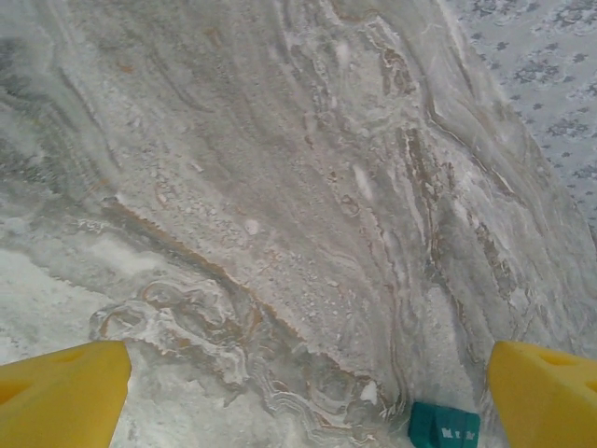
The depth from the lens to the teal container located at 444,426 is 32.2 cm.
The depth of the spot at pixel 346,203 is 30.4 cm.
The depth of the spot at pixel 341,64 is 30.7 cm.
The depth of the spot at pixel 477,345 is 41.6 cm.
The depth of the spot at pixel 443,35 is 40.3 cm.
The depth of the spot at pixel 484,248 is 43.5 cm.
